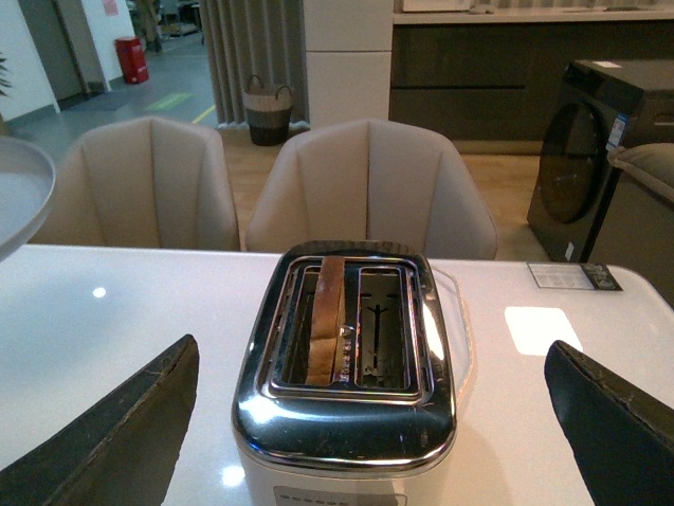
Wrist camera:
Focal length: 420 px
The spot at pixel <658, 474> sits 69 millimeters from the camera.
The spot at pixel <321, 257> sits 431 millimeters from the camera.
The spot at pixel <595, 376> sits 84 millimeters from the camera.
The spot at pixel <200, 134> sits 953 millimeters from the camera.
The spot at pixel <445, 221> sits 882 millimeters from the camera.
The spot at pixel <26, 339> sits 604 millimeters from the camera.
